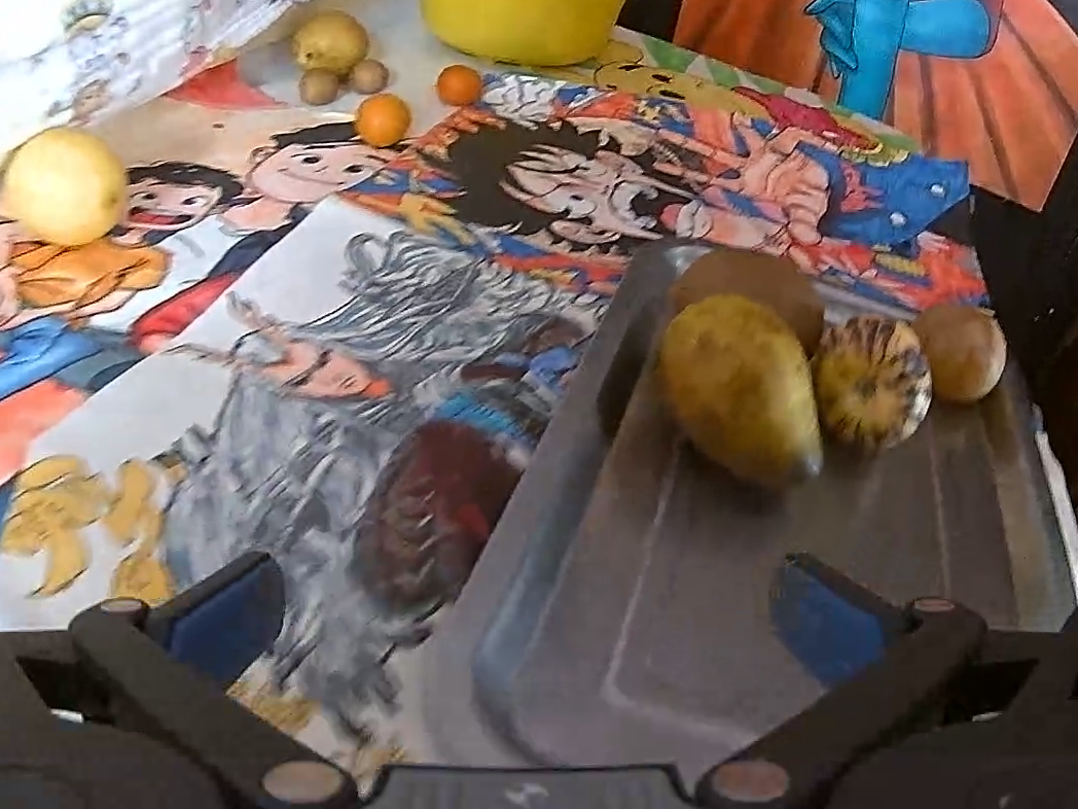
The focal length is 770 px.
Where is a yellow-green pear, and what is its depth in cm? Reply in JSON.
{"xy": [738, 392], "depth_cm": 24.3}
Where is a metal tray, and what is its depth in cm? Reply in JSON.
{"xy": [727, 588], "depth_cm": 22.3}
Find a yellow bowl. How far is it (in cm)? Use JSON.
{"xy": [522, 6], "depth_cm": 54.8}
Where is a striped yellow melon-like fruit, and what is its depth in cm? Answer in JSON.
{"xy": [873, 382], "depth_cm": 26.5}
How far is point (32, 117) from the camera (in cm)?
27.2
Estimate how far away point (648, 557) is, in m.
0.229
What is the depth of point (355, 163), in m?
0.415
